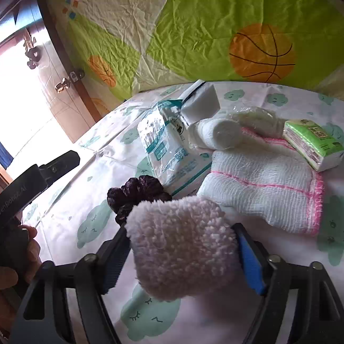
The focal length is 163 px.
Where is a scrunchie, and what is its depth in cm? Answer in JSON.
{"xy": [134, 193], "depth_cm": 14.6}
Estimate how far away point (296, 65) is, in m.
0.203
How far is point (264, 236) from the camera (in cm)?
11.1
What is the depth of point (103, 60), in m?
0.421
